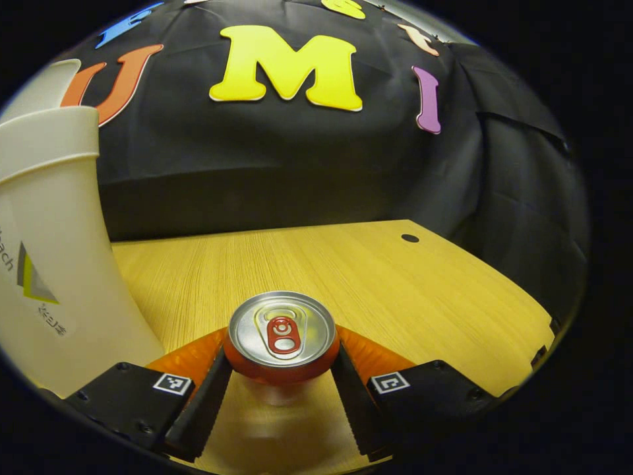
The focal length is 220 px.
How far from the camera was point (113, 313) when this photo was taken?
9.4 cm

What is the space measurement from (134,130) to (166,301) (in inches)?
14.80

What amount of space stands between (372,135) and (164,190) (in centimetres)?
49.8

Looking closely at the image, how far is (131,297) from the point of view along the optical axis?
0.426 feet

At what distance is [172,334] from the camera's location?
0.628ft

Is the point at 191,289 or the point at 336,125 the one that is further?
the point at 336,125

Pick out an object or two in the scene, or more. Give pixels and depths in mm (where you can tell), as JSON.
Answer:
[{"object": "wooden desktop", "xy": [366, 277], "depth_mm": 367}, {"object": "red pop can", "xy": [282, 340], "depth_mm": 97}, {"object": "white garbage bin", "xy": [39, 264]}]

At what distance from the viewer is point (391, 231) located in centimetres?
57.4

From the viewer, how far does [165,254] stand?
1.157 feet

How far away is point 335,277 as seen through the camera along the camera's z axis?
1.171 ft

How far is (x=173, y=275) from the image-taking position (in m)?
0.30

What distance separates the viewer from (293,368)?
0.09 m

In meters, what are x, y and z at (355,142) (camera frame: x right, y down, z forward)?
(0.099, -0.256, 0.455)

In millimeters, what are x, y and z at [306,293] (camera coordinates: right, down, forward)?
(-13, 97, 309)

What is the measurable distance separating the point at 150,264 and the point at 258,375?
373 millimetres

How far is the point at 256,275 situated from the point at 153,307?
18.2 cm

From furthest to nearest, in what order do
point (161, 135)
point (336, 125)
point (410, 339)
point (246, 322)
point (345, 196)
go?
point (345, 196)
point (336, 125)
point (161, 135)
point (410, 339)
point (246, 322)

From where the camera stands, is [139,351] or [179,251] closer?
[139,351]
